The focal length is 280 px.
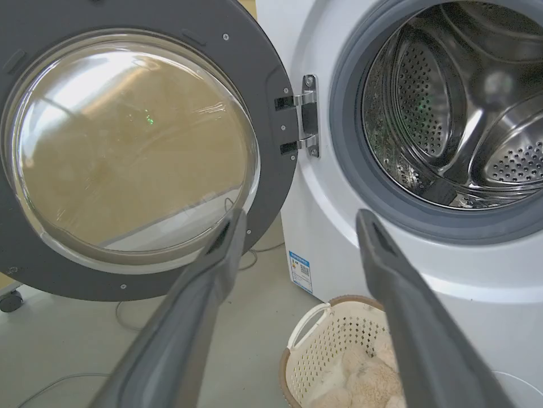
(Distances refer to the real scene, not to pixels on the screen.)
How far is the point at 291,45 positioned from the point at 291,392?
1.755 ft

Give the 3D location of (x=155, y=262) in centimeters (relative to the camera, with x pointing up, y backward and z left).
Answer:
(-8.7, -42.6, 17.0)

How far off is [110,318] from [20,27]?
718 mm

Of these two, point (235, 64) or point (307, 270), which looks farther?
point (307, 270)

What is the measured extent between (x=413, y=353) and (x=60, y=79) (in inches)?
15.70

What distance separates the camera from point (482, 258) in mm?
354

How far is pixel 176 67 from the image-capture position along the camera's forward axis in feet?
1.131

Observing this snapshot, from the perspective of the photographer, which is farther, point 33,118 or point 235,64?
point 235,64

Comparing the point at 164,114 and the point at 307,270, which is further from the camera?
the point at 307,270

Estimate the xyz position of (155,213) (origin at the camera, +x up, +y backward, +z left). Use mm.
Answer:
(-14, -404, 162)

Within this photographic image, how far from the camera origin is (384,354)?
44.1 centimetres

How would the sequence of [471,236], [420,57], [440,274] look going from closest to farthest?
[471,236] < [440,274] < [420,57]

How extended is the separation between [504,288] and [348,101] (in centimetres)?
34.7

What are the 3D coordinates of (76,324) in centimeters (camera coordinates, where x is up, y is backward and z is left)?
(-32.3, -77.4, 52.4)

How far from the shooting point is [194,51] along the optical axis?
1.150 feet

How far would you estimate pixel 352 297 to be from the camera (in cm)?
52.7

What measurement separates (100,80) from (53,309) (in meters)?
0.802

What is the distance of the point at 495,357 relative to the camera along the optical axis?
38.0 centimetres

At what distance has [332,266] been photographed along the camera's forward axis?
1.926 feet

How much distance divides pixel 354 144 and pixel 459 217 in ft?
0.644

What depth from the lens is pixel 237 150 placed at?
410 mm

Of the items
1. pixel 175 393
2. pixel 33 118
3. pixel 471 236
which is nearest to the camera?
pixel 175 393

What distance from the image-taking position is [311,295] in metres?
0.746
